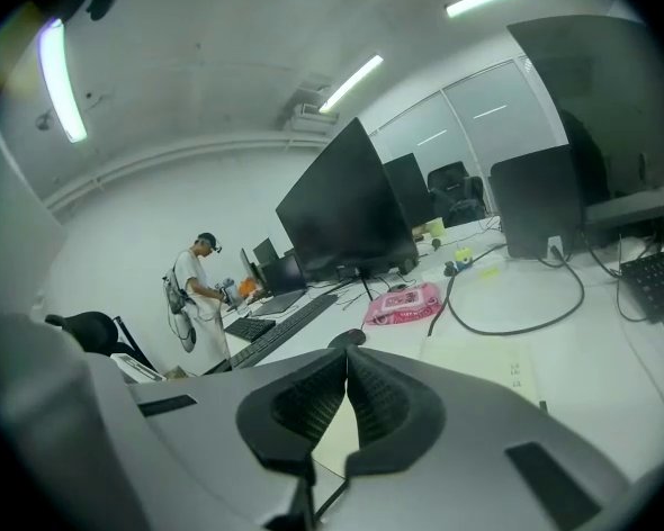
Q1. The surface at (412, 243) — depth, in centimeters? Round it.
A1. The camera is 38 centimeters from the surface at (412, 243).

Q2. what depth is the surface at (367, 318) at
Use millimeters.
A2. It's roughly 396 millimeters from the lens.

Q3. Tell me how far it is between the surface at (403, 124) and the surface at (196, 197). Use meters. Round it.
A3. Just about 3.62 meters.

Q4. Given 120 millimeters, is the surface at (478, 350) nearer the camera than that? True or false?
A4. False

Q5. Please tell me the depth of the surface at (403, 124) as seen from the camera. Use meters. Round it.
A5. Close to 2.30 meters.

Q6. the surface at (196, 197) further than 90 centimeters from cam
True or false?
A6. True

